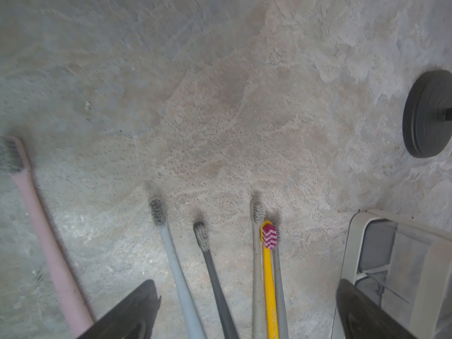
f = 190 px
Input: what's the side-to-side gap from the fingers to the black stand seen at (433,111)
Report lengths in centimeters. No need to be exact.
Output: About 25 centimeters right, I think.
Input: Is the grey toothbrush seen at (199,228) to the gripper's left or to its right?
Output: Going by the photo, left.
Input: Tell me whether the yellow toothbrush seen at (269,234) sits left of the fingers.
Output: No
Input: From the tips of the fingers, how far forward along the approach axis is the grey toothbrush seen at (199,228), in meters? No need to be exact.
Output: Roughly 0.06 meters.
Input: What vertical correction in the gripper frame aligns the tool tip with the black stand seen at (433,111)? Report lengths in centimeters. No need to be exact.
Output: Shift 5 centimeters up.
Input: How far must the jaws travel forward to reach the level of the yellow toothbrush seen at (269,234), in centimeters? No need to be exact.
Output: Around 7 centimeters forward.
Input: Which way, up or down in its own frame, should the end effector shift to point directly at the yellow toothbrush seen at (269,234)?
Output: You'd move down.
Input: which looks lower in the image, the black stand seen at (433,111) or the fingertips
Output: The fingertips are lower in the image.
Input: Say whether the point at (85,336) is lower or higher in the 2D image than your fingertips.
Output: The point at (85,336) is lower in the 2D image.
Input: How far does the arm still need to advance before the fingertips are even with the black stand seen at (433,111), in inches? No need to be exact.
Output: Approx. 8 inches.
